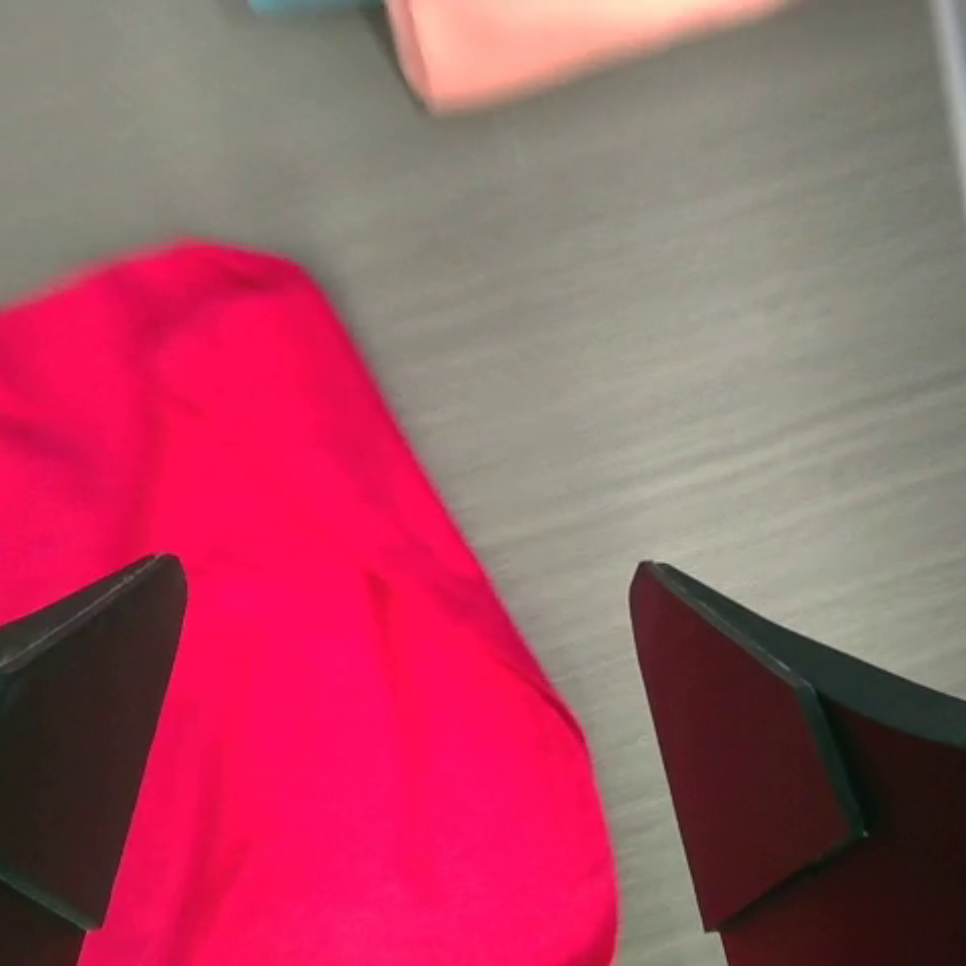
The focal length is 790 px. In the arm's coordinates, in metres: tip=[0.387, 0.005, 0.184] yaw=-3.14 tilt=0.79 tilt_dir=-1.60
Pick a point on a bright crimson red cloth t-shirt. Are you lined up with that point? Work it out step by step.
Bright crimson red cloth t-shirt: at (369, 789)
Where the gripper would land if it went straight down: (396, 493)
Offset right in the image: about -0.011 m
Offset up in the image: about -0.124 m
Image right, in the arm's axes = (cos(yaw), sin(yaw)) = (cos(-3.14), sin(-3.14)) = (-1.000, -0.002)
Image up, in the arm's axes = (-sin(yaw), cos(yaw)) = (0.002, -1.000)
Move = offset right * image right + offset up * image up = -0.011 * (-1.000, -0.002) + (-0.124) * (0.002, -1.000) = (0.011, 0.124) m
Target = tip + move = (0.387, 0.005) + (0.011, 0.124) = (0.398, 0.129) m
Length of the move = sqrt(0.011^2 + 0.124^2) = 0.124 m
Lined up (within 0.02 m)? 0.124 >= 0.02, so no
